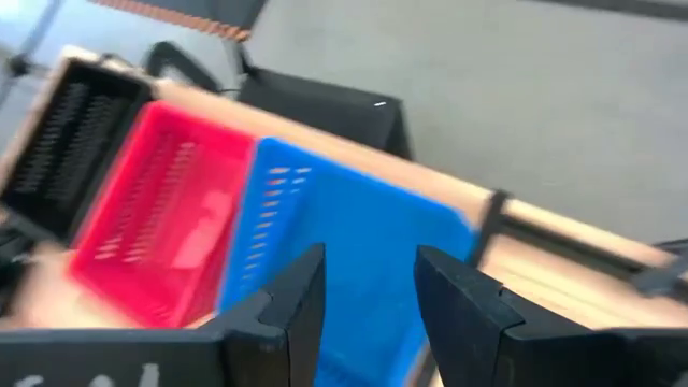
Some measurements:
1. Which is positioned closer to the gripper's fingertips, the black basket at (101, 97) or the blue basket at (314, 202)?
1: the blue basket
2: the black basket
1
2. Quick one: is the gripper right or left of the red basket at (154, 238) in the frame?
1: right
2: left
1
3. Compared with the black basket at (101, 97), is the red basket at (154, 238) down or up in the picture?
1: up
2: down
2
